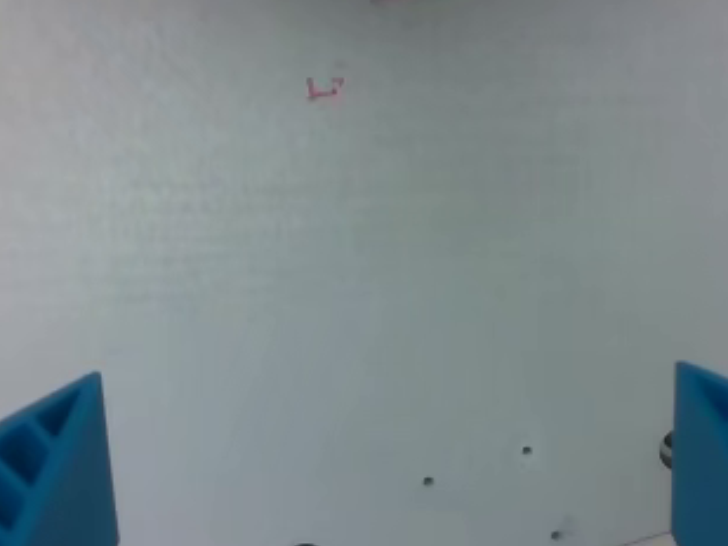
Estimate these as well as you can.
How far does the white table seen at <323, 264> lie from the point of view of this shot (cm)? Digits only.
34.3
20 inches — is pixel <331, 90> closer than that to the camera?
yes
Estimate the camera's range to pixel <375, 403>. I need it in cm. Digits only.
35.9
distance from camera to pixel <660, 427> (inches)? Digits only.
14.2
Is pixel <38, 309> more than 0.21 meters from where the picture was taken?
yes
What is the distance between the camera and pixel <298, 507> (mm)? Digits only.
371
